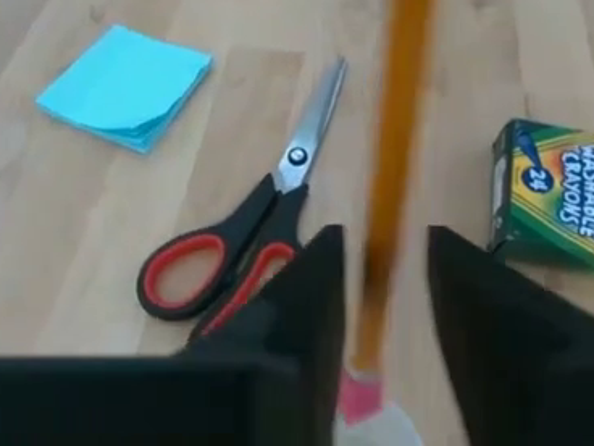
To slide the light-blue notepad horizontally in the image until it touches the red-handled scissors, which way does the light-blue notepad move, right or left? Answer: Right
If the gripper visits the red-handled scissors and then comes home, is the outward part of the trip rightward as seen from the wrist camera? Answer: No
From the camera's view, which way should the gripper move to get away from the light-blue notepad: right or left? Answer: Right
